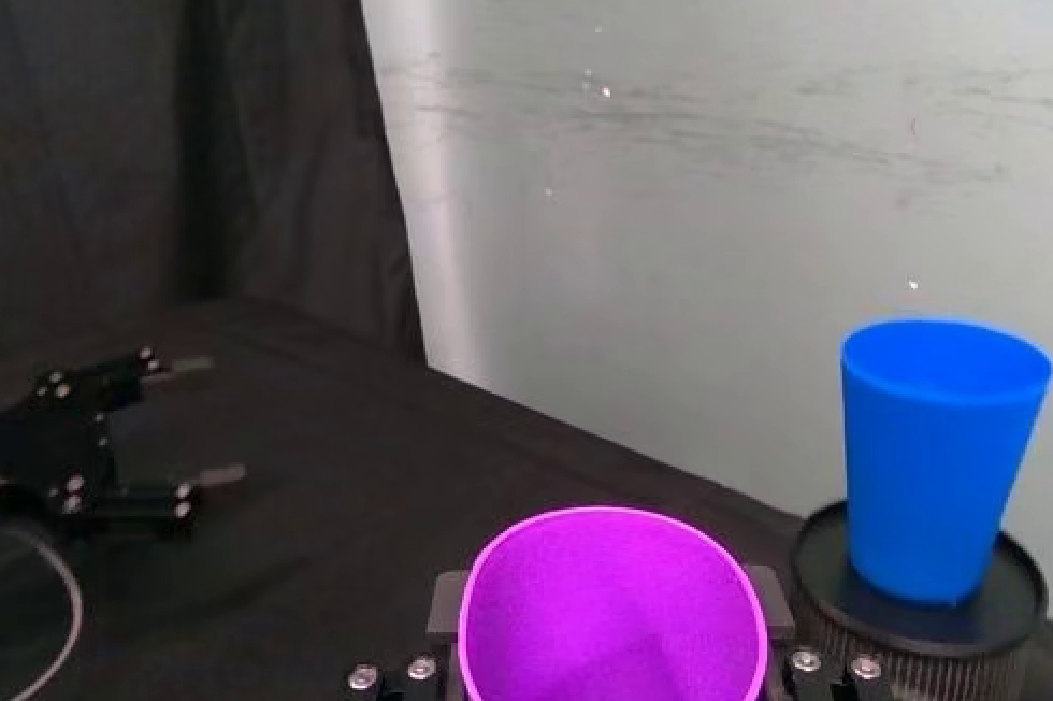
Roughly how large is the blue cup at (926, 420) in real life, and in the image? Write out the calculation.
Real size ≈ 9.6 cm
Opposite edges: (872, 584), (959, 322)
Size in the image = √((959 - 872)² + (584 - 322)²) = 276 px
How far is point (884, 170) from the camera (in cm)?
68.6
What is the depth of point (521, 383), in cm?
110.0
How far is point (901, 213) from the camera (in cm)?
68.7
